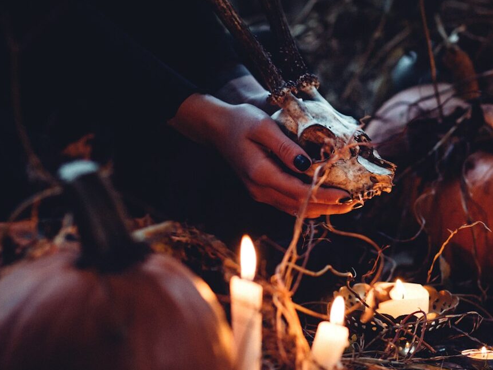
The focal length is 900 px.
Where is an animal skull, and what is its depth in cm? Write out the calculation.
Location: (336, 146)
Endpoints: (285, 98), (389, 192)
Apparent size = sqrt((389 - 285)^2 + (192 - 98)^2) = 140 px
Actual size: about 13.6 cm
Distance from the camera = focal length * actual size / apparent size = 900 * 13.6 / 140 = 87.4 cm
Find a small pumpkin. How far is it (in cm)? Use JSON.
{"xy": [95, 349], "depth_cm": 60.0}
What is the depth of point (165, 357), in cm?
61.1
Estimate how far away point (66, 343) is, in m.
0.599
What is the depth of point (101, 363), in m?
0.599
